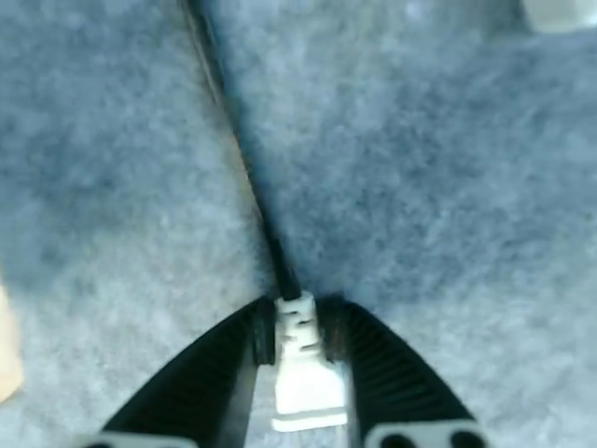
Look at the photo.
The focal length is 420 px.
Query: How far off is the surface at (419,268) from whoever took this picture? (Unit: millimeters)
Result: It's about 119 mm away.
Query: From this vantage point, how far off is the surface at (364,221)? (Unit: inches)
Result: Roughly 4.3 in.
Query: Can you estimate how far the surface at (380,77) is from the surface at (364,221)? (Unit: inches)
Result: 1.4 in or so.
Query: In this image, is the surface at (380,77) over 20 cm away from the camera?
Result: No.
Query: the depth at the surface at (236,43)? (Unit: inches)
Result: The depth is 3.5 in.
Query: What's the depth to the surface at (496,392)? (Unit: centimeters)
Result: Around 14.4 cm.
